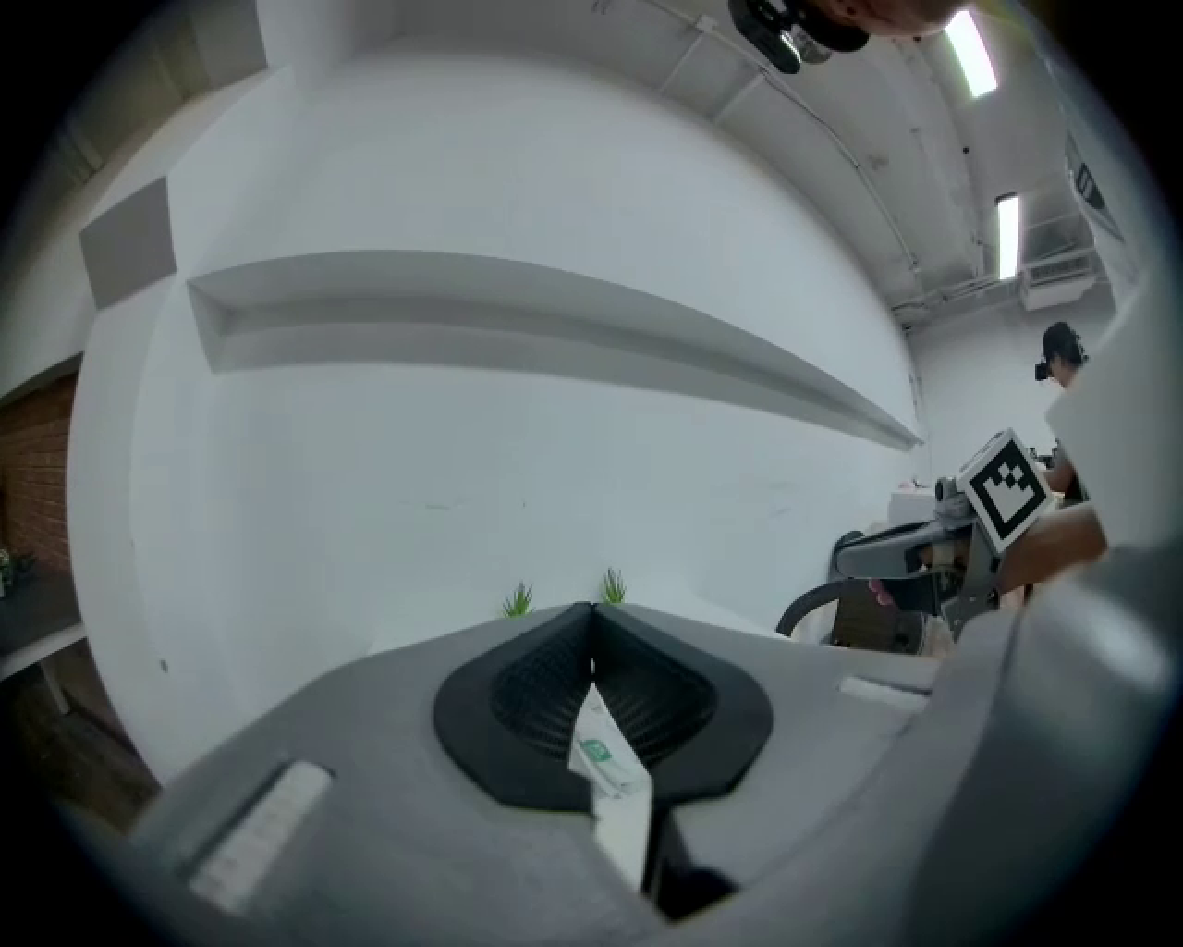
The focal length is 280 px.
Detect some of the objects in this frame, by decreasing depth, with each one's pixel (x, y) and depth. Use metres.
- green plant: [612, 590]; 0.610 m
- green plant: [520, 603]; 0.516 m

